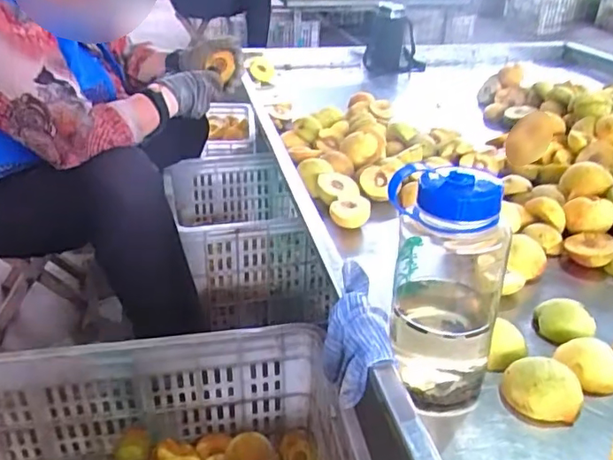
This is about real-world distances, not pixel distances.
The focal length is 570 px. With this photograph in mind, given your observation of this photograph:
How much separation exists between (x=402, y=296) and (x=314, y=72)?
3.918 ft

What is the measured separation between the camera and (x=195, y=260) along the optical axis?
1.12 metres

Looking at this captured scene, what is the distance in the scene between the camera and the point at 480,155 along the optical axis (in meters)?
0.95

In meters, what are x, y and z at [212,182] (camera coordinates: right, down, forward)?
(-0.225, -0.114, 1.379)

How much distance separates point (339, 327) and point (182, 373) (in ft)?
1.17

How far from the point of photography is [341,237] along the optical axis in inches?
32.13

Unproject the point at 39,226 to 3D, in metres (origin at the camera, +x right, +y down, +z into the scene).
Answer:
(-0.474, -0.005, 1.020)

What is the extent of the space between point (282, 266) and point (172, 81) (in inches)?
16.33

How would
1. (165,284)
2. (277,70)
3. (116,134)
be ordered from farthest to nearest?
(277,70) → (165,284) → (116,134)

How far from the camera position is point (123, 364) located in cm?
79.1

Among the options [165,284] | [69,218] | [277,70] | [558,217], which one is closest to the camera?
[558,217]

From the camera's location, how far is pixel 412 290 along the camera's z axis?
0.54 metres

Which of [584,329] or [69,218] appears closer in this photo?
[584,329]

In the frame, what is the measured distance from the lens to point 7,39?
0.80m

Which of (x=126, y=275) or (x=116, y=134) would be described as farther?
(x=126, y=275)

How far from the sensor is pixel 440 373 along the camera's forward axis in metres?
0.53

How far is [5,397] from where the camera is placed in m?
0.78

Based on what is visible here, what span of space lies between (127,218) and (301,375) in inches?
16.40

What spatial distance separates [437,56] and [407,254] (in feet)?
4.06

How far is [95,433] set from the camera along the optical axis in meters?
0.84

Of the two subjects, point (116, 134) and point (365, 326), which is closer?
point (365, 326)

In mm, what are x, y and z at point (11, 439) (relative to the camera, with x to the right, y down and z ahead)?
(-418, 297, 816)

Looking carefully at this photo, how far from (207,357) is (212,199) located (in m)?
0.66
